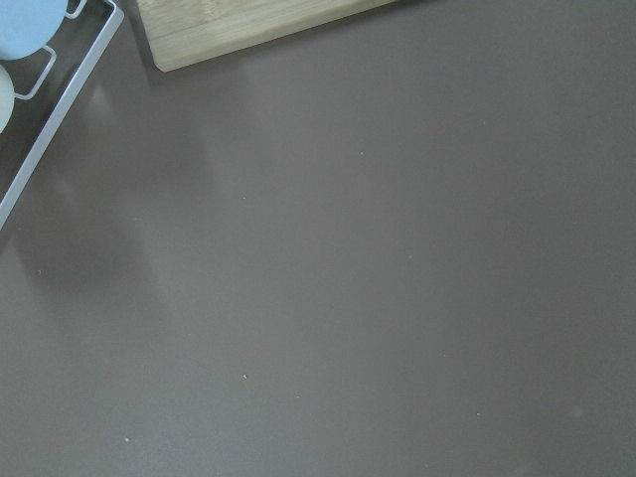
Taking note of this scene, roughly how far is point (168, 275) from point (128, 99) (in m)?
0.144

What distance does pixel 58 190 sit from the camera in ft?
1.223

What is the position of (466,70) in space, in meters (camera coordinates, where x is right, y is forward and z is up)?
(0.116, 0.362, 0.134)

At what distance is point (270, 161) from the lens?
14.46 inches

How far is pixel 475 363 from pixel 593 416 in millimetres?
103

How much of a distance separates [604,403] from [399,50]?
0.322 meters

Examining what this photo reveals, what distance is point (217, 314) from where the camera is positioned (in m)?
0.371

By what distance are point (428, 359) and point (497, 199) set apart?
13.7 cm

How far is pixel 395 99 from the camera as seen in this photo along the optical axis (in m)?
0.364

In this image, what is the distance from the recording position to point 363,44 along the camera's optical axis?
0.364 metres

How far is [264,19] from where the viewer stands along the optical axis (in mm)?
350

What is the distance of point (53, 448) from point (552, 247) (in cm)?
43.3

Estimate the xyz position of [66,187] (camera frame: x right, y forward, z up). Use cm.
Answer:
(-20.4, 37.3, 4.4)

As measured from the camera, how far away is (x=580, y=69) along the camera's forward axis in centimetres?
35.9

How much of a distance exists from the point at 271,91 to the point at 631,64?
0.925 ft

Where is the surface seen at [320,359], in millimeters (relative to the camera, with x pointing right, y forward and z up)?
(2, 369, -94)

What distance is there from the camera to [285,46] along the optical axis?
36.5 cm

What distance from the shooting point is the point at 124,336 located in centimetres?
37.3
